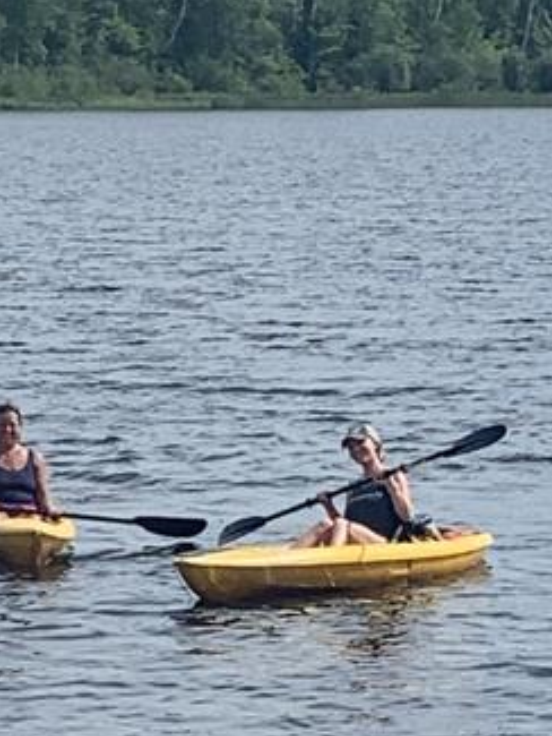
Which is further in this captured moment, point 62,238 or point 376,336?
point 62,238

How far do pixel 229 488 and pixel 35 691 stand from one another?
9495mm

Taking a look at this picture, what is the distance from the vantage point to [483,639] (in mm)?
22788

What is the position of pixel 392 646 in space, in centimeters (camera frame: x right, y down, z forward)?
(87, 208, 2251)

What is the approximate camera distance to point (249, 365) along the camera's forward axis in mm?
42435

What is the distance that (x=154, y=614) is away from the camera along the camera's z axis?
23763mm

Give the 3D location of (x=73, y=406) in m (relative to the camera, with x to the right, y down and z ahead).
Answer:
(-2.55, 0.48, 38.01)

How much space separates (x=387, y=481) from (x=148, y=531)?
10.1 feet

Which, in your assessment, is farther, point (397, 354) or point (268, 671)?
point (397, 354)

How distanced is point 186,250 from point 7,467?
42.9 m

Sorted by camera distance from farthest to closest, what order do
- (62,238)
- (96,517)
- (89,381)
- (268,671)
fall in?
(62,238), (89,381), (96,517), (268,671)

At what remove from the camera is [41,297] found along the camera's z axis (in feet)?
182

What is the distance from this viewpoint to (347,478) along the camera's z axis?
3057 cm

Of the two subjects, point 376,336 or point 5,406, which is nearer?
point 5,406

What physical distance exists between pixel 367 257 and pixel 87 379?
24.5 meters

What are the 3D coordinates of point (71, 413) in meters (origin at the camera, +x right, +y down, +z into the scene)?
(-2.53, 0.56, 37.32)

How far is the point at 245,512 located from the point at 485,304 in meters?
25.0

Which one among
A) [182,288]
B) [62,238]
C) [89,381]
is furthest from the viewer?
[62,238]

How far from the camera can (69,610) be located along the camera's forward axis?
949 inches

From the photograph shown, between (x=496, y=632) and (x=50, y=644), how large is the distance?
340cm

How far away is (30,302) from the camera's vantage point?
179 feet

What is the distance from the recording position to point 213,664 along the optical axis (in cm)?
2185

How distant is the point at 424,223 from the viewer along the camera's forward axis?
3095 inches
